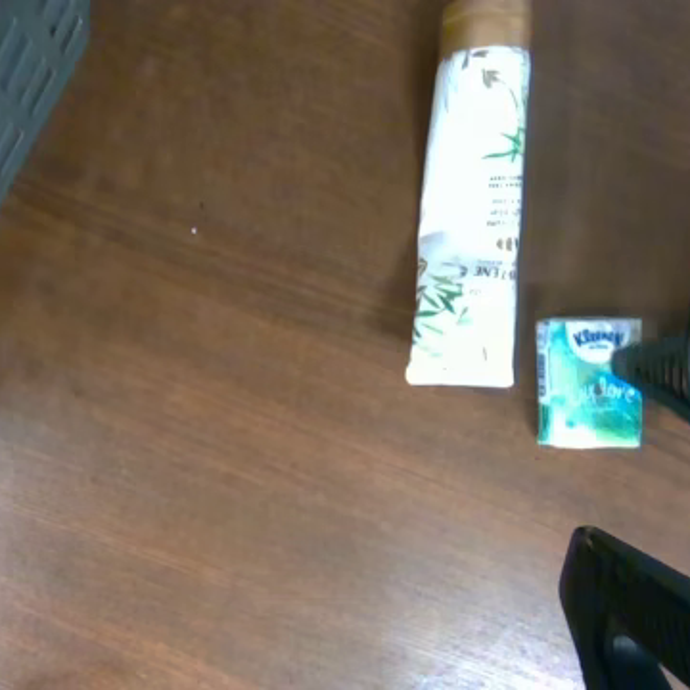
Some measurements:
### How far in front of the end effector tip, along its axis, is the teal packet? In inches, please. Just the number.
9.5

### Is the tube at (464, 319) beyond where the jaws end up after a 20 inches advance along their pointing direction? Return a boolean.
false

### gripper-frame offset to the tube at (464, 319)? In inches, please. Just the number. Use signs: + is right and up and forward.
[4.4, -2.5, 9.6]

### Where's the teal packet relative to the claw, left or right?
right

